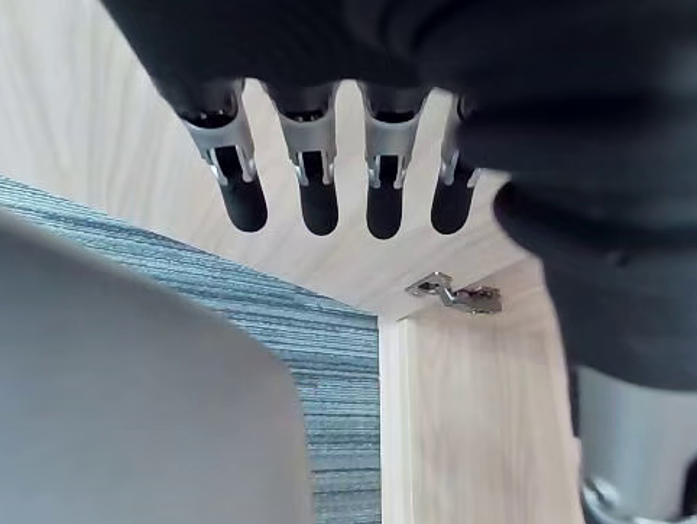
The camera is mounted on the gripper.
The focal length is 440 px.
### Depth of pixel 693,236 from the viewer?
Around 41 mm.

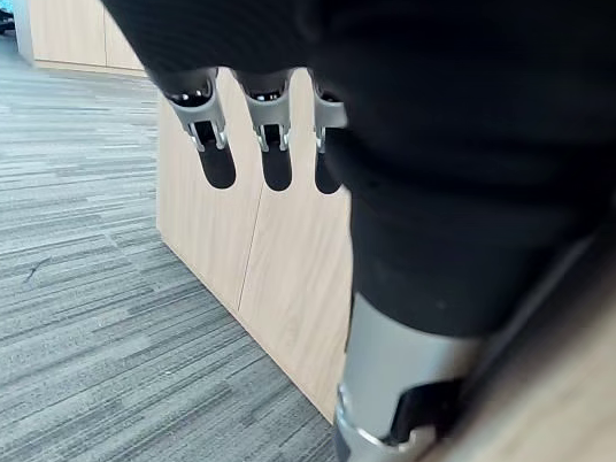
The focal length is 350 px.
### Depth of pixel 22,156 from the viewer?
Around 1333 mm.

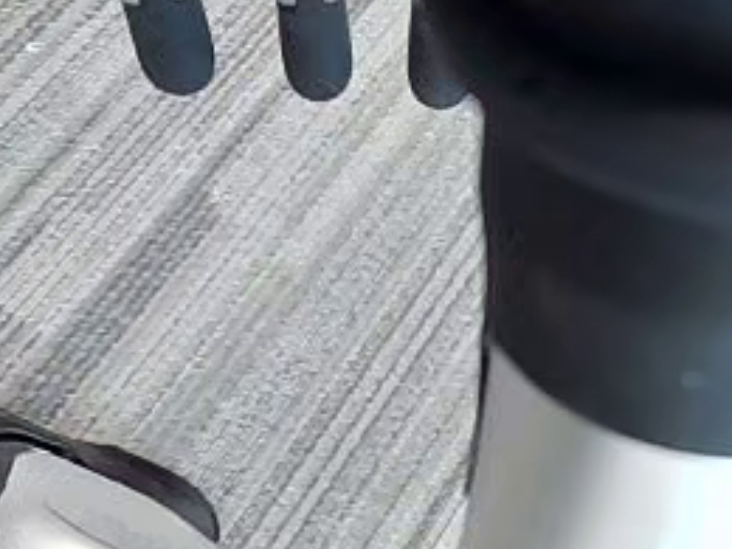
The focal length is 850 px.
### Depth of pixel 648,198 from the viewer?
Around 103 mm.

